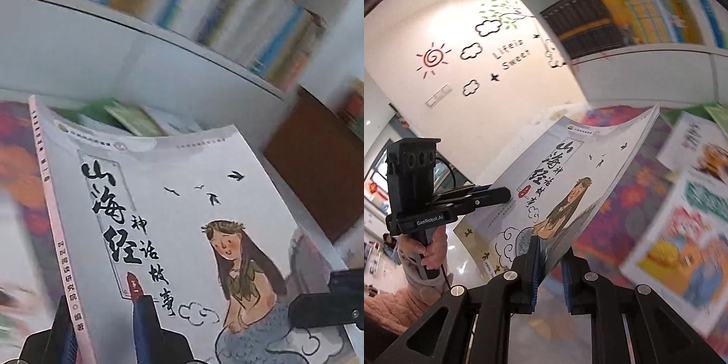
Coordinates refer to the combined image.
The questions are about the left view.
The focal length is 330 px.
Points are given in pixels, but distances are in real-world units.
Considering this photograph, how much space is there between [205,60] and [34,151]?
0.443 m

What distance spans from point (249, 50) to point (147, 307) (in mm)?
799

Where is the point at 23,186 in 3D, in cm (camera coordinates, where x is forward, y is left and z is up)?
(34.0, 17.4, -0.3)

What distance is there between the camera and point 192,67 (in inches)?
27.10

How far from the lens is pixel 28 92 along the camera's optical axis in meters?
0.537

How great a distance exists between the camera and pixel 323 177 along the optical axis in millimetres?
829

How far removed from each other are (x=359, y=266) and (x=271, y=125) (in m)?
0.813

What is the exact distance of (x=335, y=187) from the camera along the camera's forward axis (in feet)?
2.628

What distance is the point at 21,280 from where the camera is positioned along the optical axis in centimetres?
22.5

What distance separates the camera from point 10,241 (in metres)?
0.246

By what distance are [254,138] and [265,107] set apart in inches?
4.19

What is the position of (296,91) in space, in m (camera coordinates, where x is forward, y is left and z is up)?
(0.899, -0.335, 0.261)

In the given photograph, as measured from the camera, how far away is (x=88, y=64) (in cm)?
56.9

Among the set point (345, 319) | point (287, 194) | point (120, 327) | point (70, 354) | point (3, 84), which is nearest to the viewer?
point (70, 354)

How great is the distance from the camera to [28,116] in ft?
1.490

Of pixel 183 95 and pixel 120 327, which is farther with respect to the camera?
pixel 183 95

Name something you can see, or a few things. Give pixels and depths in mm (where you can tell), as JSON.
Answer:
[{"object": "brown cabinet", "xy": [325, 173], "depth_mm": 827}, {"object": "thin grey-white book", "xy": [190, 238]}, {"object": "white bookshelf", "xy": [189, 59], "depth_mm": 671}]

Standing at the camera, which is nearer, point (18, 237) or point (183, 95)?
point (18, 237)
